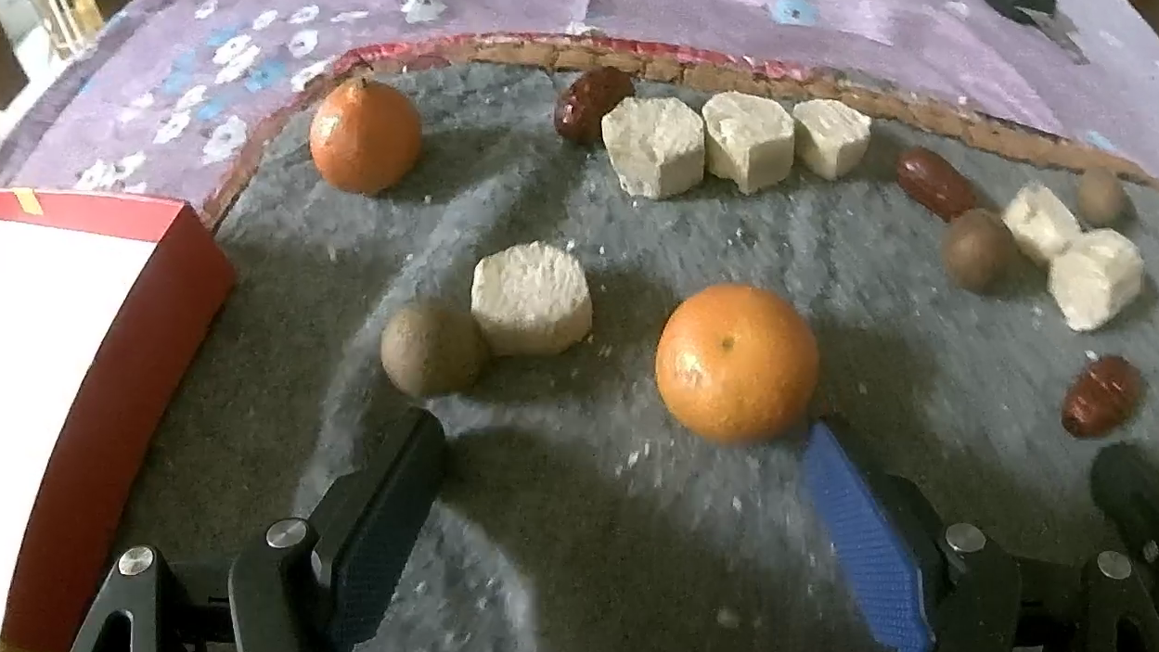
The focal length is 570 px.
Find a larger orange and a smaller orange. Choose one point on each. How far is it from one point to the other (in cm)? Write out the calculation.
Larger orange: pixel (735, 355), depth ≈ 10.7 cm
Smaller orange: pixel (364, 129), depth ≈ 14.2 cm
Difference across the image ≈ 10.8 cm
Depth difference = 14.2 - 10.7 = 3.5 cm
Straight-line distance = √(difference across the image² + depth difference²) = √(10.8² + 3.5²) = 11.4 cm
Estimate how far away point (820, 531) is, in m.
0.110
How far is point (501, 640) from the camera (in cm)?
9.4
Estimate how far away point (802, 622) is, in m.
0.098
